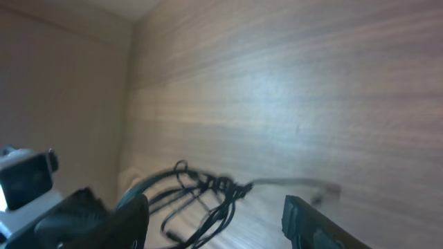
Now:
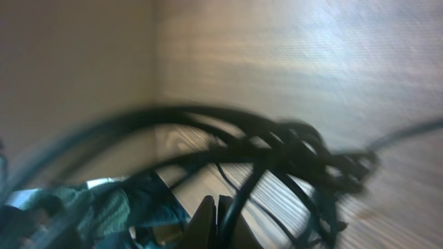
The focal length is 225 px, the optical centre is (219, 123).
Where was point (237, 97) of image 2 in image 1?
[190, 144]
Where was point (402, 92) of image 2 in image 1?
[270, 134]
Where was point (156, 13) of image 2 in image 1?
[128, 84]
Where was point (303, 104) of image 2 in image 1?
[228, 145]
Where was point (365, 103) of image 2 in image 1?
[257, 141]
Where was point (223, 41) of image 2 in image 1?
[181, 107]
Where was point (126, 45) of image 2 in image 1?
[100, 107]
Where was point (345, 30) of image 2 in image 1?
[245, 104]
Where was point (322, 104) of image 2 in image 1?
[238, 144]
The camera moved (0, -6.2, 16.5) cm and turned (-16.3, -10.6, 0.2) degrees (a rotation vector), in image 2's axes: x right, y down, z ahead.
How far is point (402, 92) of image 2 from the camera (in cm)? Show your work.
Same point in image 1: (270, 134)
Lens distortion: small
With the camera's turn undone = (270, 134) rotated by (16.3, 10.6, -0.2) degrees = (319, 67)
Disparity in x = 319 − 402 = -83 px
Pixels from centre = 319 − 219 = 100 px
Depth = (focal length × move right − pixels from centre × move ahead) ÷ disparity = (225 × 0 − 100 × 16.5) ÷ (-83) = (0 − 1650) ÷ (-83) = -1650 ÷ (-83) = 19.9 cm
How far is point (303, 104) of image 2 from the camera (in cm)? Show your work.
Same point in image 1: (228, 145)
Lens distortion: small
With the camera's turn undone = (228, 145) rotated by (16.3, 10.6, -0.2) degrees = (271, 80)
Disparity in x = 271 − 303 = -32 px
Pixels from centre = 271 − 219 = 52 px
Depth = (focal length × move right − pixels from centre × move ahead) ÷ disparity = (225 × 0 − 52 × 16.5) ÷ (-32) = (0 − 858) ÷ (-32) = -858 ÷ (-32) = 26.8 cm
